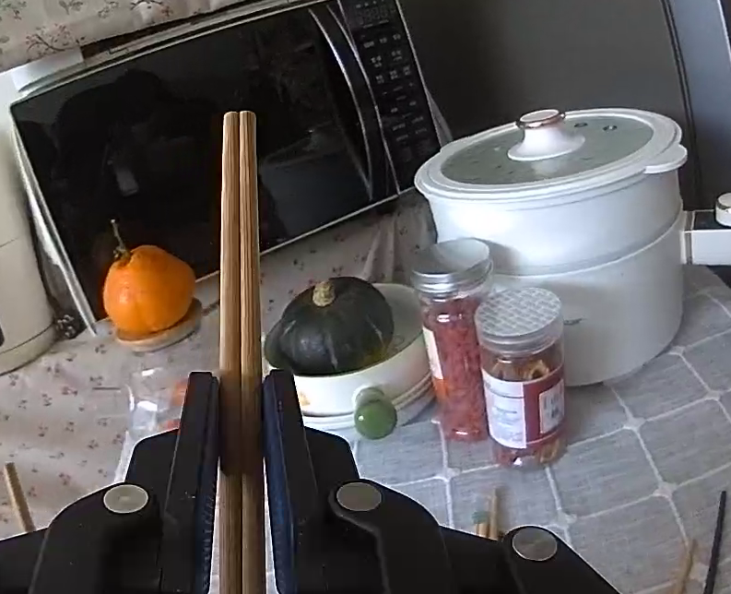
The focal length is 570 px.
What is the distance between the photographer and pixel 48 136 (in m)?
0.454

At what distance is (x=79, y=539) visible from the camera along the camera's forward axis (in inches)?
2.39

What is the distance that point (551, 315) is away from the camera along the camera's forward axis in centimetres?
34.0

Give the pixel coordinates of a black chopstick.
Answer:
(711,573)

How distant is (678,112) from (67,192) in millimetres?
644

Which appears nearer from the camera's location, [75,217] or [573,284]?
[573,284]

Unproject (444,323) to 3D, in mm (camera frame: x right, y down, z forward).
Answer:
(54, 18, 386)

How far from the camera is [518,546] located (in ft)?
0.238

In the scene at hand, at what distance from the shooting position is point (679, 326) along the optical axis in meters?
0.462

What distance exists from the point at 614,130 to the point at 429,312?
23.3 centimetres

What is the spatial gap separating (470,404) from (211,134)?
356 millimetres

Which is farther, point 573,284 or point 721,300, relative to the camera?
point 721,300

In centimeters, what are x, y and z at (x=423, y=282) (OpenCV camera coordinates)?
(3.9, -0.9, 37.9)

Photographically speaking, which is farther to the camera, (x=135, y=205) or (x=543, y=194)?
(x=135, y=205)

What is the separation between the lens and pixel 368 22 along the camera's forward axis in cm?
57.6

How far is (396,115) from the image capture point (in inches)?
24.37

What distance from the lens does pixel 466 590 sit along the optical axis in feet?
0.231

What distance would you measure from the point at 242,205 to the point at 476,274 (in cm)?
25.7
